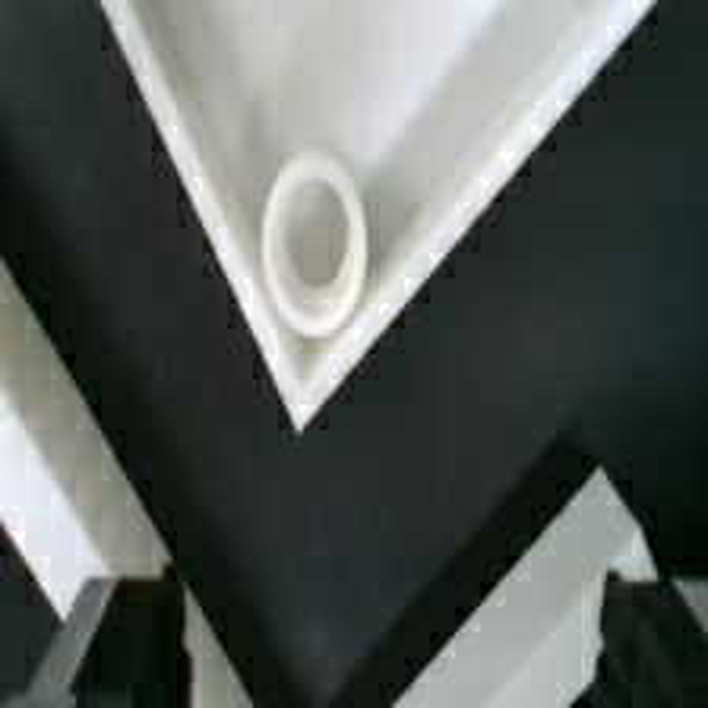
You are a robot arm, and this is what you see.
Between the spot at pixel [513, 399] and the spot at pixel [248, 77], the greater distance from the camera belongs to the spot at pixel [513, 399].
In the real scene, the spot at pixel [513, 399] and the spot at pixel [251, 67] are separated by 0.12 m, point to point.
The estimated depth of the spot at pixel [112, 554] from the camera is 0.17 m.
The vector from the spot at pixel [20, 355] to the spot at pixel [248, 77] has a length of 0.09 m.
The range from the camera to the spot at pixel [20, 355] is 0.16 m.
